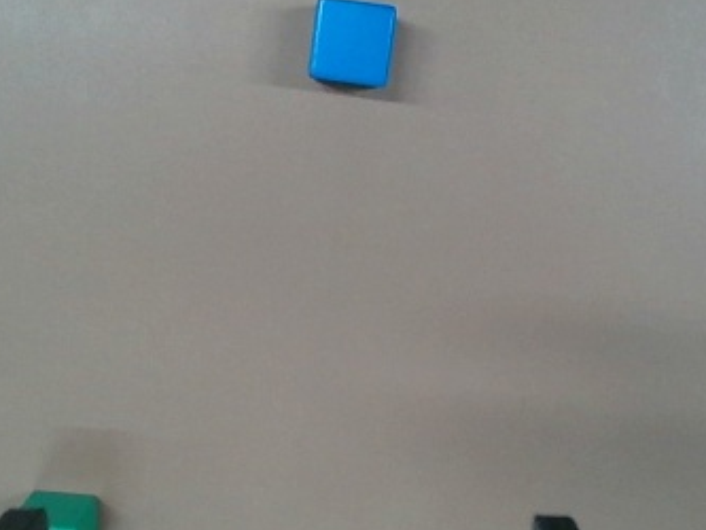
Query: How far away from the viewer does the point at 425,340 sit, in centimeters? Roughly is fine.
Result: approximately 60 cm
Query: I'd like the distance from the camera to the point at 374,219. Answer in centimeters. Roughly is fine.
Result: approximately 58 cm
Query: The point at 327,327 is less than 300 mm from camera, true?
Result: no
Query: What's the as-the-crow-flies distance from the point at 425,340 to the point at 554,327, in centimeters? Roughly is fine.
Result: approximately 9 cm
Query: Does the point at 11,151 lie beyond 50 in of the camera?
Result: no
